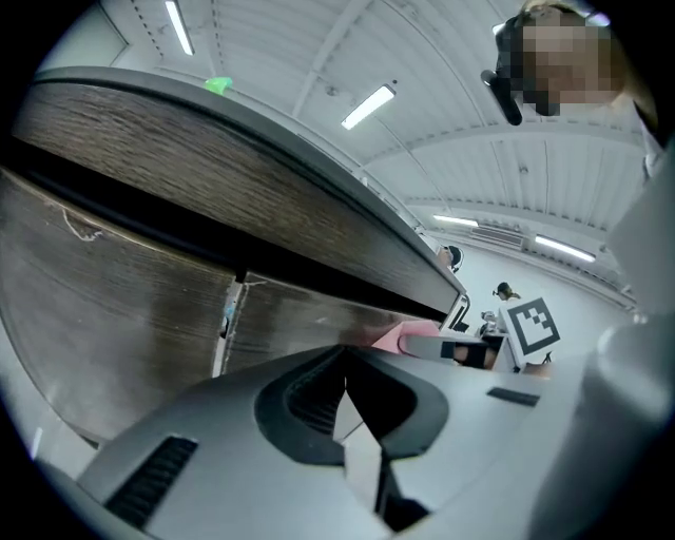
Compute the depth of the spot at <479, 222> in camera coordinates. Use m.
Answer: 2.9 m
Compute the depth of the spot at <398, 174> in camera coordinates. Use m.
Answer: 3.2 m
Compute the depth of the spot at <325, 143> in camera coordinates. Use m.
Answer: 3.0 m
